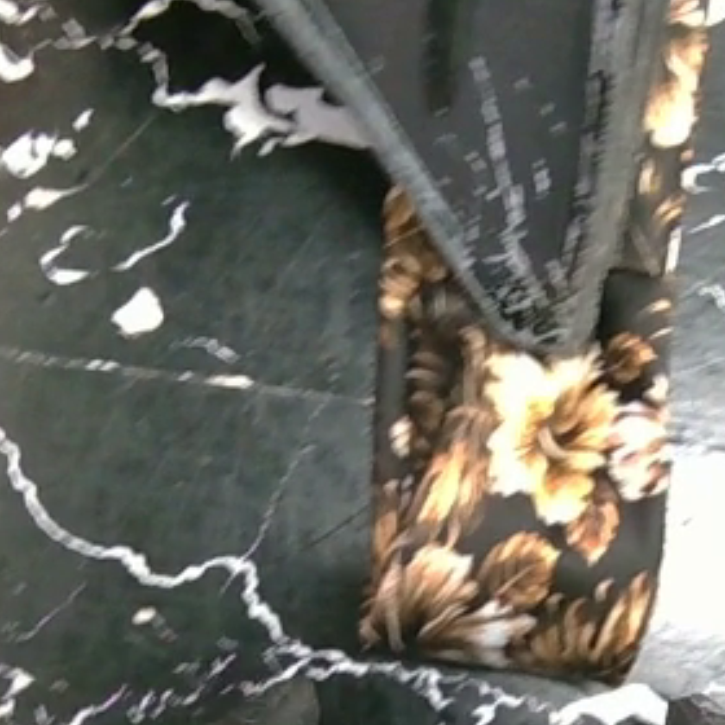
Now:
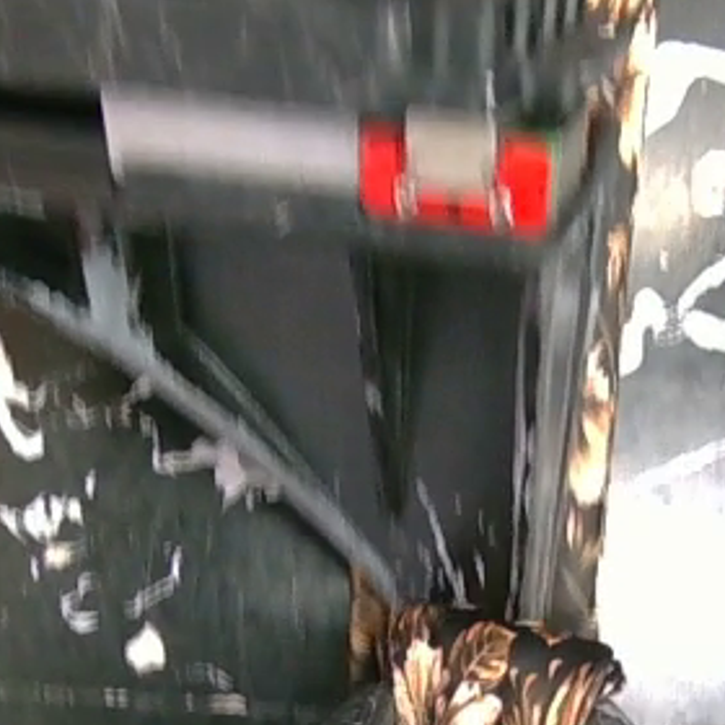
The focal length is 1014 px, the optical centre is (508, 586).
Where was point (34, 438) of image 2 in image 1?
[21, 62]
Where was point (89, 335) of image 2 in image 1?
out of view
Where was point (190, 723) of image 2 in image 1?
[186, 398]
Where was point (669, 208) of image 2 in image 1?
out of view
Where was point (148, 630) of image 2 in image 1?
[143, 290]
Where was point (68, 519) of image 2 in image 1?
[55, 157]
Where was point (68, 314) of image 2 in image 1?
out of view
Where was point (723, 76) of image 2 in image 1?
out of view
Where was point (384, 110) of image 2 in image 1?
out of view
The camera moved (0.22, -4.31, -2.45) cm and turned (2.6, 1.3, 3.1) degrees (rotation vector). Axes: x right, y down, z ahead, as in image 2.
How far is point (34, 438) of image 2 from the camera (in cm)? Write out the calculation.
In image 1: (21, 62)
Lens distortion: too large to triangulate
Estimated depth ≈ 18.0 cm
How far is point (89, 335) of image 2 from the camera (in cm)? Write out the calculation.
In image 1: out of view, so can't triangulate
Estimated depth ≈ 13.6 cm
